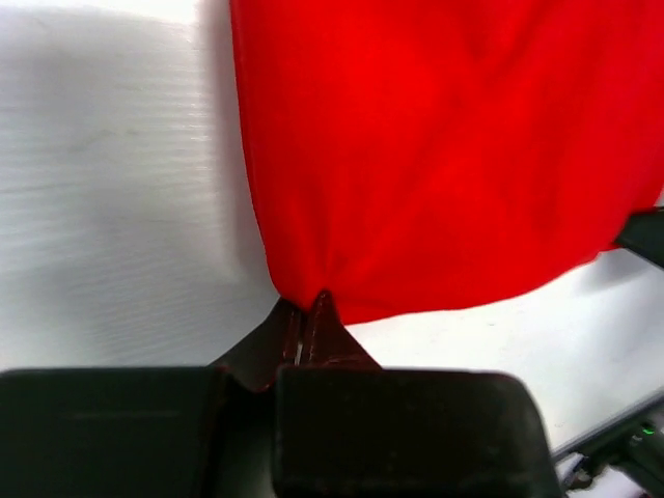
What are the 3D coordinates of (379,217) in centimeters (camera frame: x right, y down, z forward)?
(2.0, -1.3, 14.8)

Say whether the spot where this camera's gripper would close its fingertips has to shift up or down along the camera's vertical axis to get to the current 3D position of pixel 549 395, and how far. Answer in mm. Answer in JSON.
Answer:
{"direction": "down", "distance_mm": 97}

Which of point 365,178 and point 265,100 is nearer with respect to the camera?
point 265,100

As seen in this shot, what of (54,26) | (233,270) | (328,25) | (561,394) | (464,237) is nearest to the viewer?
(54,26)

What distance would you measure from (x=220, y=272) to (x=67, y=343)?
0.161 feet

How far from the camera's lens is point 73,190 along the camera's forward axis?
10.2 centimetres

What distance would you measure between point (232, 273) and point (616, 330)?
1.078 ft

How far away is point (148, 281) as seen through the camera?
12.3cm

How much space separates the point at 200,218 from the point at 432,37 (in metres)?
0.091

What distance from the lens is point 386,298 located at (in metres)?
0.171

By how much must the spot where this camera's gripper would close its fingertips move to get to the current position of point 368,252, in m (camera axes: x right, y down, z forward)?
(0.022, -0.017, 0.003)

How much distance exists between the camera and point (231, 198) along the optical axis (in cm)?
12.3

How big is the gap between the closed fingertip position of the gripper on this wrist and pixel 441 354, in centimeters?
10.3

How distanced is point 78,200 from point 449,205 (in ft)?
0.420

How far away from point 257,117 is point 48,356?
0.093 m

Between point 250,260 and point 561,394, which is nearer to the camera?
point 250,260

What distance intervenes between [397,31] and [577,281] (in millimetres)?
207

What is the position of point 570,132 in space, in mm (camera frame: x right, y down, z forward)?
(109, -53, 178)

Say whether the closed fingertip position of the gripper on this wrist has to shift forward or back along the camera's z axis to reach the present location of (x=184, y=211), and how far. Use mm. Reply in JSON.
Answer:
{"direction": "back", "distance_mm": 31}

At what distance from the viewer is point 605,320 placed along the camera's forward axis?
0.990ft

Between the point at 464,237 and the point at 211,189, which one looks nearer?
the point at 211,189

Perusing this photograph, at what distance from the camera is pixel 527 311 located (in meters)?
0.240

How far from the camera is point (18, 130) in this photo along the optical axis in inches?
3.61

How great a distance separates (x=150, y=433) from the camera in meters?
0.031

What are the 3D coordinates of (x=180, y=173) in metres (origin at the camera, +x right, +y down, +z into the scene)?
(-0.040, -0.022, 0.113)

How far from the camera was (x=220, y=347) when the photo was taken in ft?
0.482

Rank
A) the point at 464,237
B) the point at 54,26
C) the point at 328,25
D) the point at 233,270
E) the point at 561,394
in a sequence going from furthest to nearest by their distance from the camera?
the point at 561,394 → the point at 464,237 → the point at 233,270 → the point at 328,25 → the point at 54,26
